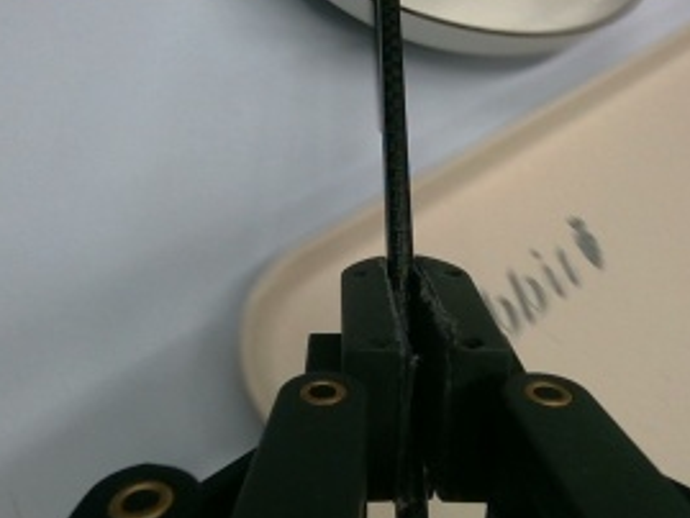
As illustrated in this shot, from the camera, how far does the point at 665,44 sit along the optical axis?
24.8 centimetres

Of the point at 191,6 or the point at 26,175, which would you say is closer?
the point at 26,175

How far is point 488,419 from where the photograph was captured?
2.86 inches

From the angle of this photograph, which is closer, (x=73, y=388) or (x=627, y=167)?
(x=73, y=388)

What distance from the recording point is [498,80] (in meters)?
0.232

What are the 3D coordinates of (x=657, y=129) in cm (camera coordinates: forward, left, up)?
(23.3, -13.2, 5.5)

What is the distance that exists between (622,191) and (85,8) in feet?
0.709

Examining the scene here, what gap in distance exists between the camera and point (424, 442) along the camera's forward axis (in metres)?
0.078

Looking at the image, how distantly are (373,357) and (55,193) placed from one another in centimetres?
14.3

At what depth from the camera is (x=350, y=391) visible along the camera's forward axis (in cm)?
6.9

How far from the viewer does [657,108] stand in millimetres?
239

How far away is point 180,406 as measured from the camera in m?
0.150

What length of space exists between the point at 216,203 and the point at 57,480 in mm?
91

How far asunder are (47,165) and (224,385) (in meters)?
0.093

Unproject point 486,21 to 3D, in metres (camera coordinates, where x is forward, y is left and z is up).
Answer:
(0.241, -0.061, 0.102)

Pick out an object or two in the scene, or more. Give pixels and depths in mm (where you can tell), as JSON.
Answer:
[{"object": "black chopstick", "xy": [391, 116]}, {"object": "white plate", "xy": [501, 14], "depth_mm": 245}]

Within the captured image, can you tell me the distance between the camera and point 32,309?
0.157 meters

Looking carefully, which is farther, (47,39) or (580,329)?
(47,39)
